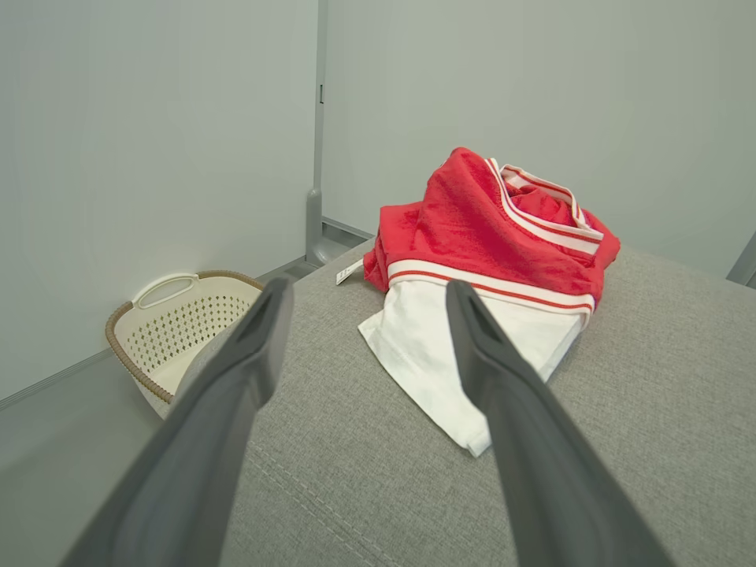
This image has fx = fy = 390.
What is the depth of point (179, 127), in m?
0.565
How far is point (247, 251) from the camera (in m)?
0.764
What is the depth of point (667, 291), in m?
0.364
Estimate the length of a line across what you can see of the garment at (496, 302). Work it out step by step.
Real span ≈ 18.6 cm
Endpoints: (387, 207), (560, 358)
Apparent span = √((560 - 387)² + (358 - 207)²) = 230 px
